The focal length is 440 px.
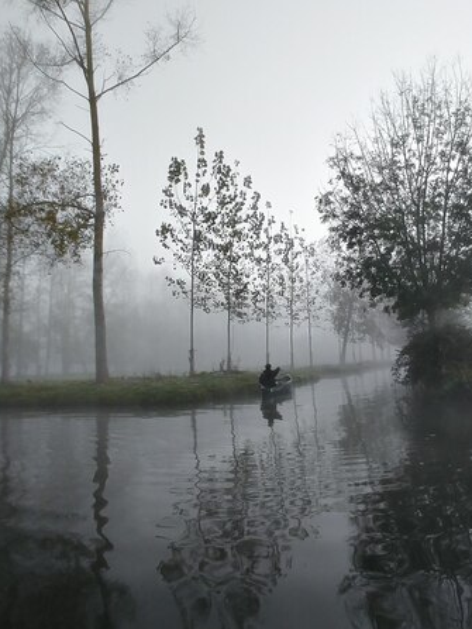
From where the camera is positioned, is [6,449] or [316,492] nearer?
[316,492]

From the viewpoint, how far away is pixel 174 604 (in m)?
3.23

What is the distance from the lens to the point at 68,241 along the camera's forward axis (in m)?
16.4

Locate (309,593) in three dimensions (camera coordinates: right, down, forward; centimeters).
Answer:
(57, 214, 331)

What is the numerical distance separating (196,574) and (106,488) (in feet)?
9.58

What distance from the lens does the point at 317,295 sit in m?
44.5

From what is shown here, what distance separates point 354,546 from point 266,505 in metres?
1.48

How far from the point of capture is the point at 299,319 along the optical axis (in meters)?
40.4

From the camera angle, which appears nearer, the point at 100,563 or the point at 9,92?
the point at 100,563

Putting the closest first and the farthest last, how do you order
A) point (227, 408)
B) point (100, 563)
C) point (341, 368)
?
point (100, 563), point (227, 408), point (341, 368)

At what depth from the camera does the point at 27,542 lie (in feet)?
14.5

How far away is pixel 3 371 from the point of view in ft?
77.9

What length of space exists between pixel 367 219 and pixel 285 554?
1650 cm

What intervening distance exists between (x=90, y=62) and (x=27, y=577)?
799 inches

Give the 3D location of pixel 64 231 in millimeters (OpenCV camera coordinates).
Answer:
(-6018, -2901, 15722)

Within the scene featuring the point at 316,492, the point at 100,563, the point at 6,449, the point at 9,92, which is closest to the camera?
the point at 100,563

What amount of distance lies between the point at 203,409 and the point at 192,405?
1.38 metres

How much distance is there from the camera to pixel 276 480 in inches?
252

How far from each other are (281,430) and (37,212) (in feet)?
40.6

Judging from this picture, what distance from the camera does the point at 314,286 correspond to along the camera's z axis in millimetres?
43970

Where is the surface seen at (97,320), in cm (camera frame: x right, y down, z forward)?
(-547, 26, 1774)

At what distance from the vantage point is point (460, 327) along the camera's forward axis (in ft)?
53.3

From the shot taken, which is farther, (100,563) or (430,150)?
(430,150)
